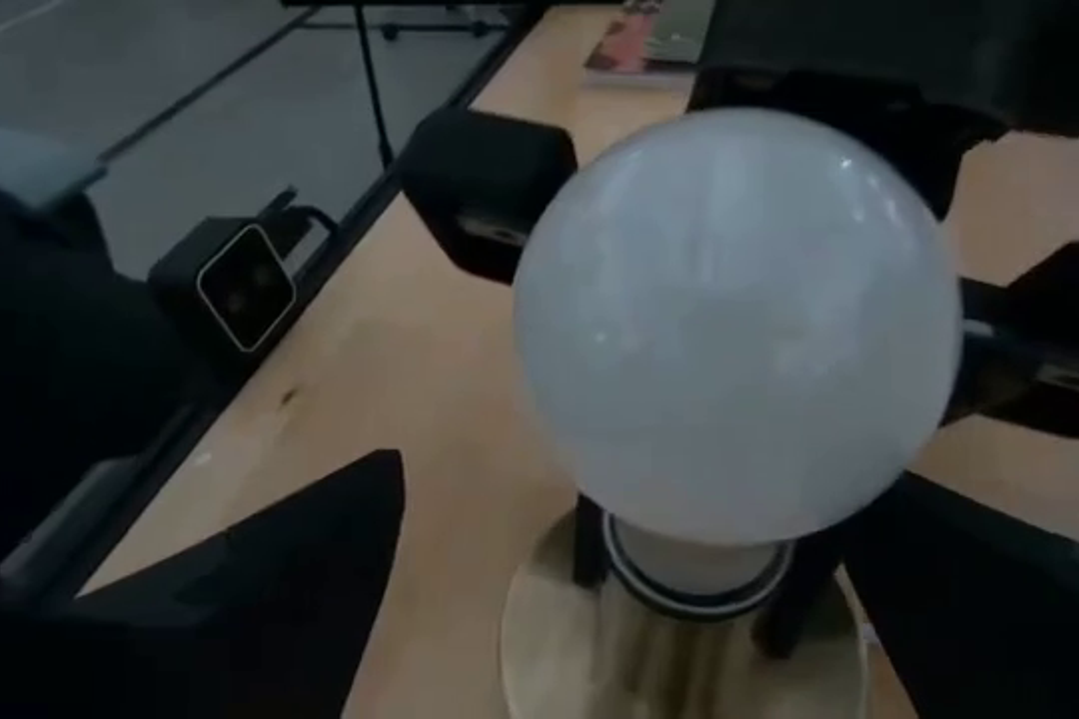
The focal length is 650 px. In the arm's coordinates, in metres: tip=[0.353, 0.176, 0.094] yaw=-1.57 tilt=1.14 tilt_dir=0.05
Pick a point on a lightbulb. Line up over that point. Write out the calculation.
Lightbulb: pixel (736, 310)
Where the gripper would land: (613, 473)
Gap right in the picture ≈ 0.013 m
Gap up in the picture ≈ -0.013 m, ignoring height (the point only appears above the landing spot because of the viewpoint)
Picture right, in the arm's axes = (cos(yaw), sin(yaw)) = (cos(-1.57), sin(-1.57)) = (0.001, -1.000)
Picture up, in the arm's axes = (-sin(yaw), cos(yaw)) = (1.000, 0.001)
Move = gap right · picture right + gap up · picture up = 0.013 · (0.001, -1.000) + (-0.013) · (1.000, 0.001) = (-0.013, -0.013) m
New position = tip + move = (0.353, 0.176) + (-0.013, -0.013) = (0.340, 0.163) m
Length of the move = √((-0.013)² + (-0.013)²) = 0.018 m
Lined up to begin with (within 0.02 m)? 0.018 < 0.02, so yes
